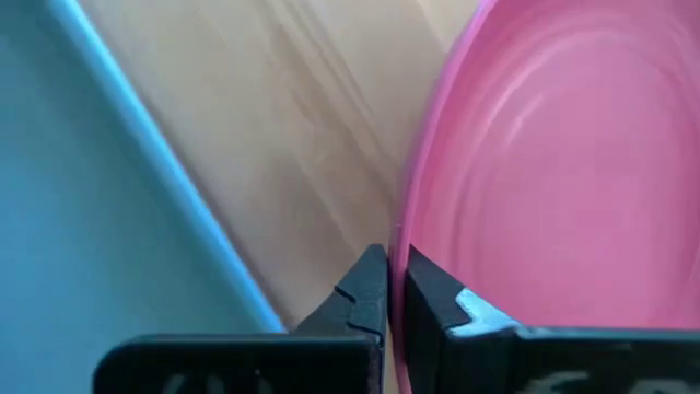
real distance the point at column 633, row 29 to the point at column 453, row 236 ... 4.4 in
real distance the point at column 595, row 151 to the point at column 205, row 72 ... 6.8 in
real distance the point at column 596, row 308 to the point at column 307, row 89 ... 6.4 in
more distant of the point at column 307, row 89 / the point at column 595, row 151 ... The point at column 307, row 89
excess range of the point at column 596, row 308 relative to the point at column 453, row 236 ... 1.0 in
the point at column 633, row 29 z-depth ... 5.5 in
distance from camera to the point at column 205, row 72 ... 6.5 in
